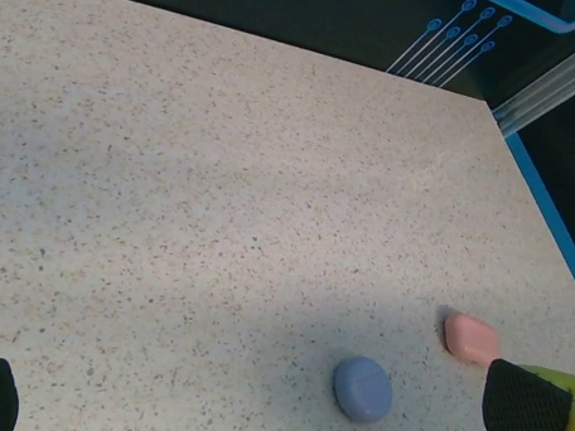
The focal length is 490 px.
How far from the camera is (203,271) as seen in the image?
373 millimetres

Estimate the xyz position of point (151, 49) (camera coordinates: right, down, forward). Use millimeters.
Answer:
(-128, -156, 451)

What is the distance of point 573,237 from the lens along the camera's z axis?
76.5 cm

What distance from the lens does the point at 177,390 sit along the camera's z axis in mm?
320

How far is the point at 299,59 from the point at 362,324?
31.4cm

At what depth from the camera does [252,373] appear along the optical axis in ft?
1.17

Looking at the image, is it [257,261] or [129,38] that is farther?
[129,38]

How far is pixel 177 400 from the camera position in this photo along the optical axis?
0.32m

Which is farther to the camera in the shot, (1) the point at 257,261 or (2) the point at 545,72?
(2) the point at 545,72

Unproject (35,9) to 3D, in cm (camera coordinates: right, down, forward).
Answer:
(-21.4, -17.6, 39.6)

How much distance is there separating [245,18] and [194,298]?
32.5 centimetres

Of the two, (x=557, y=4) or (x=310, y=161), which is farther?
(x=557, y=4)

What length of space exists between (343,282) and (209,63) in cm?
25.2

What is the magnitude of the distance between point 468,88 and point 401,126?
0.665 feet

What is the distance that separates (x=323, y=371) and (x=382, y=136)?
0.31 m

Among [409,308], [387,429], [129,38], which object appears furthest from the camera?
[409,308]

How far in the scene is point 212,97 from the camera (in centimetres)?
46.6

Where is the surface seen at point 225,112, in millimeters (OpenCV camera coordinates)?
(-60, -98, 466)

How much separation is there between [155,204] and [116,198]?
3.1cm

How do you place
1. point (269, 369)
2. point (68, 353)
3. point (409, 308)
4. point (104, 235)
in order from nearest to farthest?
point (68, 353) < point (104, 235) < point (269, 369) < point (409, 308)

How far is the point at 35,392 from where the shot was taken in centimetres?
27.2

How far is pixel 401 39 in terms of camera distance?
24.69 inches

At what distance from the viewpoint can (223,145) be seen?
44.6cm
